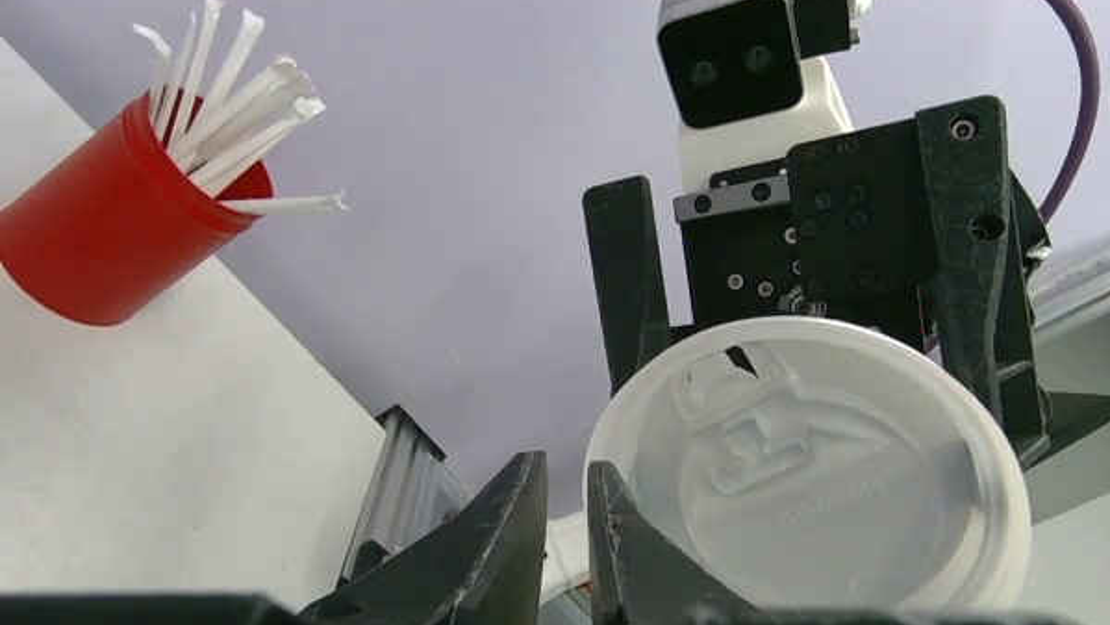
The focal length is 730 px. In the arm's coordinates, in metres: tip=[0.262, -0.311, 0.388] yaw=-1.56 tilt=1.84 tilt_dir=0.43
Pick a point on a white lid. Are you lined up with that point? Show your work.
White lid: pixel (842, 475)
Where the gripper would land if lowered vertically: below the picture
Error right in the picture ≈ 0.034 m
Error up in the picture ≈ 0.004 m
Picture right, in the arm's axes = (cos(yaw), sin(yaw)) = (cos(-1.56), sin(-1.56)) = (0.011, -1.000)
Picture up, in the arm's axes = (-sin(yaw), cos(yaw)) = (1.000, 0.011)
Move = error right * picture right + error up * picture up = 0.034 * (0.011, -1.000) + 0.004 * (1.000, 0.011) = (0.004, -0.034) m
Goal = tip + move = (0.262, -0.311) + (0.004, -0.034) = (0.266, -0.345) m
Distance to move = sqrt(0.004^2 + (-0.034)^2) = 0.034 m
Lined up (within 0.02 m)? 0.034 >= 0.02, so no
